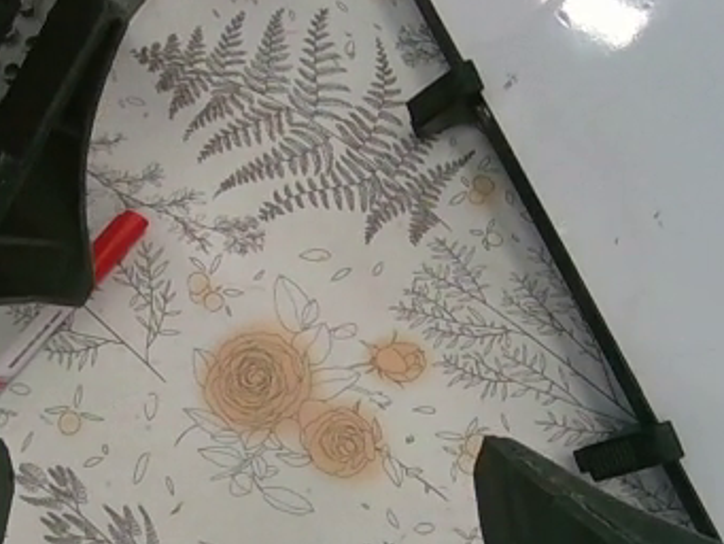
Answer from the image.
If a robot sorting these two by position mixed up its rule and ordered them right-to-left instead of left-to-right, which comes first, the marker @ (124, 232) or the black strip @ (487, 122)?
The black strip.
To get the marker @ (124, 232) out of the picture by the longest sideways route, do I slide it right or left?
Right.
